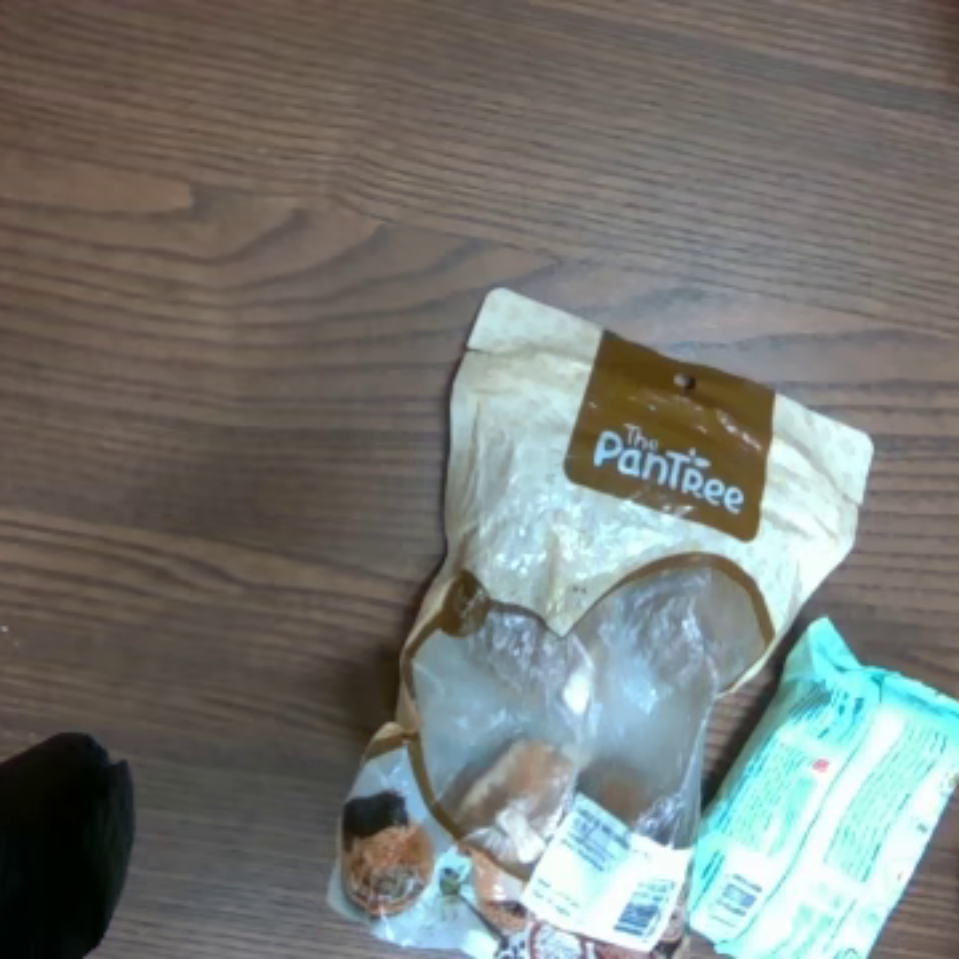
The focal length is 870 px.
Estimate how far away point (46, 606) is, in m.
0.302
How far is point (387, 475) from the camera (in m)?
0.311
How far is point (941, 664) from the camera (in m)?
0.331
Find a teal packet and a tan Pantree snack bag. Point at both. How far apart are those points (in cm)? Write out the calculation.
Teal packet: at (840, 784), depth ~ 30.2 cm
Tan Pantree snack bag: at (656, 488), depth ~ 28.5 cm
Gap across the image ~ 12.4 cm
Depth gap = 30.2 - 28.5 = 1.7 cm
Straight-line distance = sqrt(gap across the image**2 + depth gap**2) = sqrt(12.4**2 + 1.7**2) = 12.5 cm
